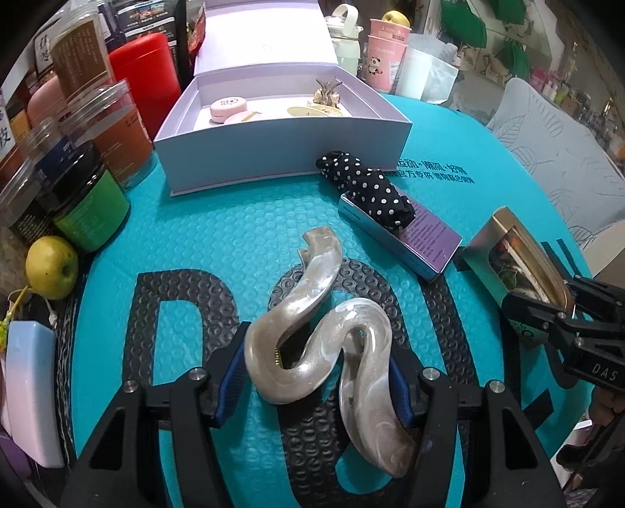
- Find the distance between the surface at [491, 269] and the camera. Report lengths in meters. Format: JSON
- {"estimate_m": 0.136}
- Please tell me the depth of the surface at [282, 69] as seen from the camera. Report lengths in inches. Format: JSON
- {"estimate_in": 10.7}
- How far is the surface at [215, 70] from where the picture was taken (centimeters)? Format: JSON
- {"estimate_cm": 24.6}
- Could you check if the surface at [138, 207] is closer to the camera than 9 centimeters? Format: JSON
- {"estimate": false}
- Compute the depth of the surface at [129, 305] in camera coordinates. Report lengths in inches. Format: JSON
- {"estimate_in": 5.0}
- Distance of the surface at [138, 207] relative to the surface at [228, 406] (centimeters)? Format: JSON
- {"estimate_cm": 19.7}
